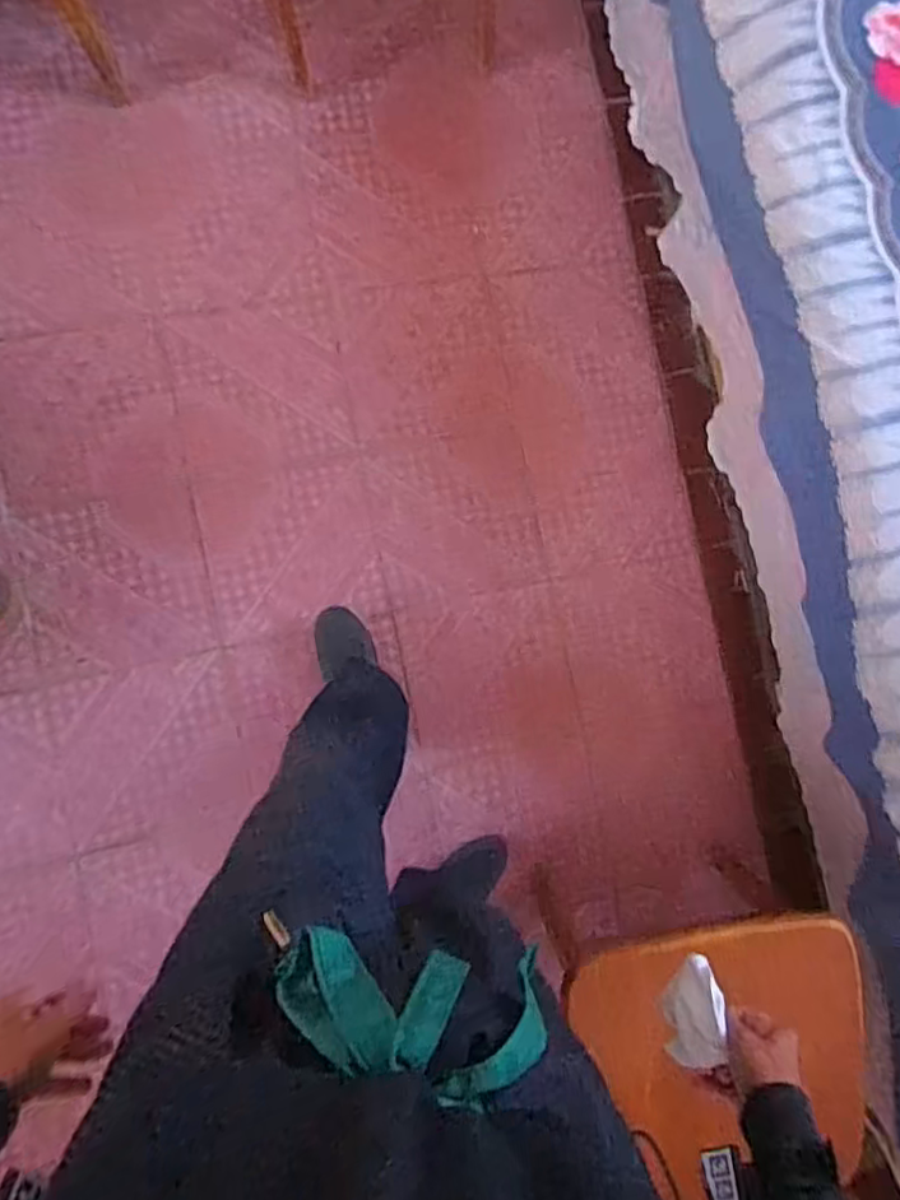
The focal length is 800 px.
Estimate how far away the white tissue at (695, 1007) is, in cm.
73.0
